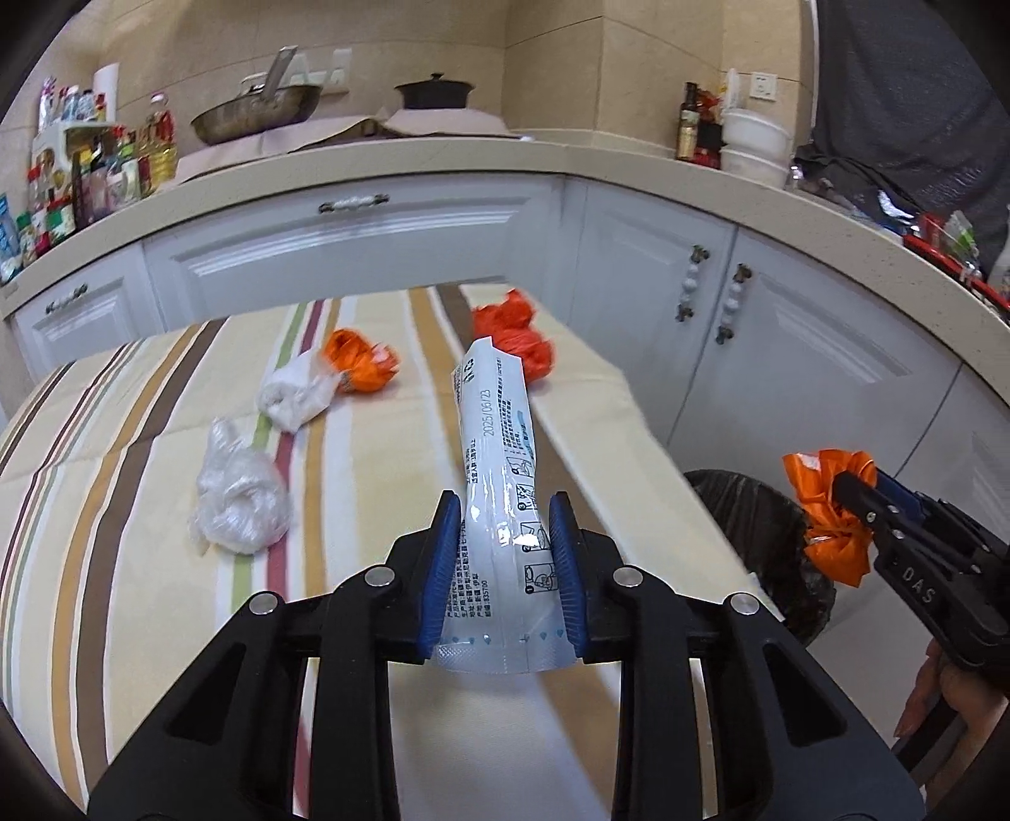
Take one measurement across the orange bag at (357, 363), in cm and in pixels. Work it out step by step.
Real size ≈ 3.8 cm
Endpoints: (345, 392), (368, 341)
Size in pixels = √((368 - 345)² + (392 - 341)²) = 56 px
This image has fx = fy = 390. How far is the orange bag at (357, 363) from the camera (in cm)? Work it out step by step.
Distance = focal length · real size / size in pixels = 390 · 3.8 / 56 = 26.5 cm
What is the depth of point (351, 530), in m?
0.175
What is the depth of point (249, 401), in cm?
24.8
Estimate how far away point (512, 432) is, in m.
0.143
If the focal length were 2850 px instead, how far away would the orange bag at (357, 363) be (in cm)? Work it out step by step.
Distance = focal length · real size / size in pixels = 2850 · 3.8 / 56 = 193.4 cm
